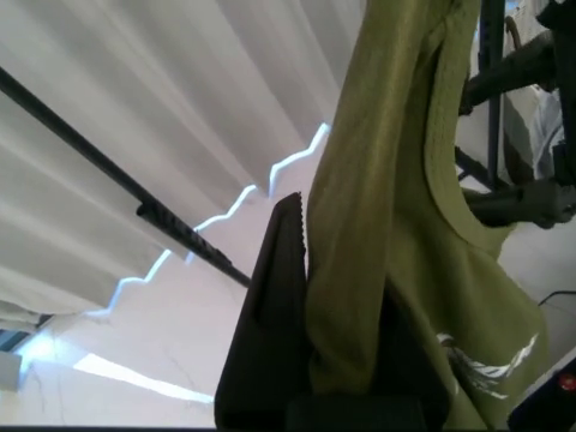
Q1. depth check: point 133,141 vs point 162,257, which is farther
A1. Point 162,257, I'd say.

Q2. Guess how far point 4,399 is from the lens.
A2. It's 1.56 m away.

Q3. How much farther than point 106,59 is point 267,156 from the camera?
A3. Depth difference is 0.50 m.

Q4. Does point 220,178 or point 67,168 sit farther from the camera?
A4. Point 220,178 lies farther out.

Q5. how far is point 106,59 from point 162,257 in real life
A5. About 0.81 m, straight-line.

